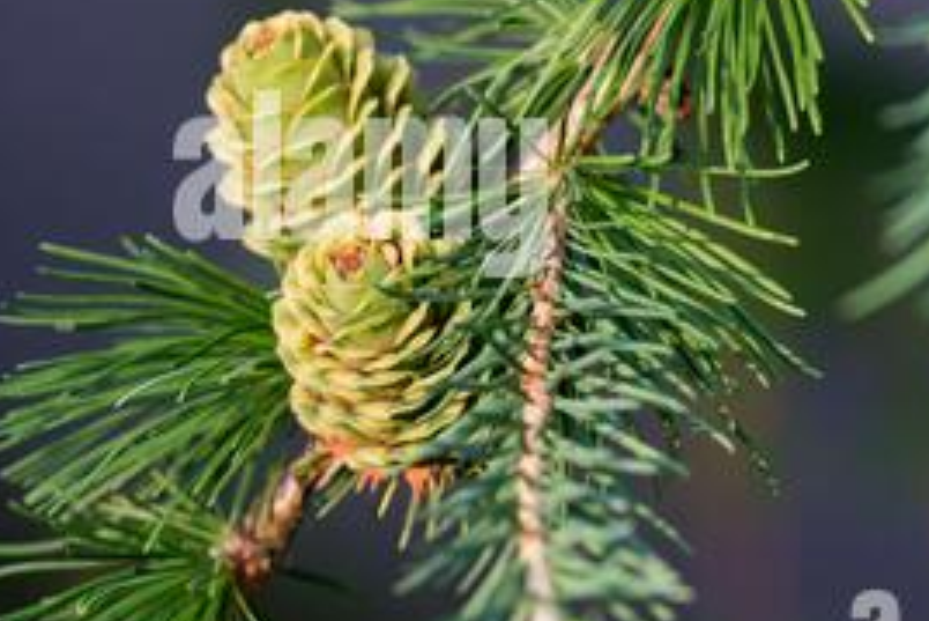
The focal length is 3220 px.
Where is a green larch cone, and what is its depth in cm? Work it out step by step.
Position in the image: (369, 345)
Endpoints: (351, 220), (386, 473)
Size in the image = √((386 - 351)² + (473 - 220)²) = 255 px
Real size ≈ 2.8 cm
Distance = focal length × real size / size in the image = 3220 × 2.8 / 255 = 35.4 cm
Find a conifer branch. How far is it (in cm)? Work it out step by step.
Position in the image: (272, 525)
Endpoints: (237, 584), (320, 452)
Size in the image = √((320 - 237)² + (584 - 452)²) = 156 px
Real size ≈ 1.8 cm
Distance = focal length × real size / size in the image = 3220 × 1.8 / 156 = 37.2 cm
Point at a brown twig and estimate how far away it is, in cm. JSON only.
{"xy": [539, 359], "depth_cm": 33.1}
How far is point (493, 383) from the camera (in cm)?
33.2
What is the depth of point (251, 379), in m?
0.376
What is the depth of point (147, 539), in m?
0.380
